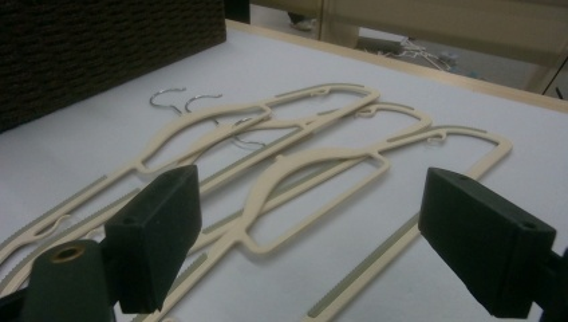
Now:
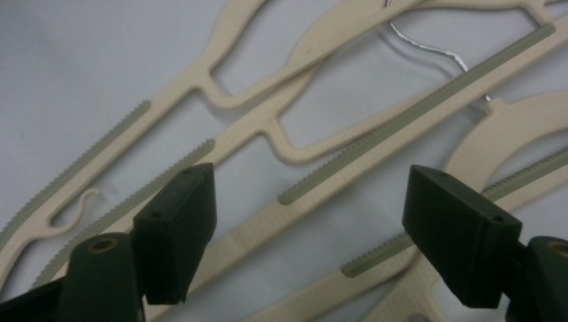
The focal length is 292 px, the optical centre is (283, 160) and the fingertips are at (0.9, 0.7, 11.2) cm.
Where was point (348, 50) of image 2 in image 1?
[216, 148]
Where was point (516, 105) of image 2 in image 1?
[288, 157]
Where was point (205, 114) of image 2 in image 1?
[137, 181]
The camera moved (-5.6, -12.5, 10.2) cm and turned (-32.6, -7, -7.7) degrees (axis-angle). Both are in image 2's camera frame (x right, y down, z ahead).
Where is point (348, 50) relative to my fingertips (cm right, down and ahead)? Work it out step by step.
Match in image 1: (216, 148)
Lens distortion: small
With the camera's turn undone = (216, 148) rotated by (32.6, 7, 7.7) degrees = (258, -50)
Parallax in y = -50 - 50 = -100 px
Pixels from centre = -50 - 160 = -210 px
Depth = (focal length * move down - pixels from centre * move ahead) / parallax = (292 * (-12.5) - (-210) * 10.2) / (-100) = (-3650 - (-2142)) / (-100) = -1508 / (-100) = 15.1 cm
Right of the camera = (x - centre x) * depth / focal length = (348 - 283) * 15.1 / 292 = 3.4 cm
Down from the camera = (y - centre y) * depth / focal length = (50 - 160) * 15.1 / 292 = -5.7 cm
From the fingertips = (right, down, depth) - fingertips = (3.4, -5.7, 15.1) - (0.9, 0.7, 11.2) = (2.5, -6.4, 3.9) cm
Would the fingertips close on that exact spot? no
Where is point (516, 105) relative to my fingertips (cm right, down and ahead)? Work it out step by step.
Match in image 1: (288, 157)
Lens distortion: small
With the camera's turn undone = (288, 157) rotated by (32.6, 7, 7.7) degrees = (343, -28)
Parallax in x = 343 - 516 = -173 px
Pixels from centre = 343 - 283 = 60 px
Depth = (focal length * move right - pixels from centre * move ahead) / parallax = (292 * (-5.6) - 60 * 10.2) / (-173) = (-1635.2 - 612) / (-173) = -2247.2 / (-173) = 13.0 cm
Right of the camera = (x - centre x) * depth / focal length = (516 - 283) * 13.0 / 292 = 10.4 cm
Down from the camera = (y - centre y) * depth / focal length = (105 - 160) * 13.0 / 292 = -2.4 cm
From the fingertips = (right, down, depth) - fingertips = (10.4, -2.4, 13.0) - (0.9, 0.7, 11.2) = (9.5, -3.1, 1.8) cm
Would the fingertips close on that exact spot? no
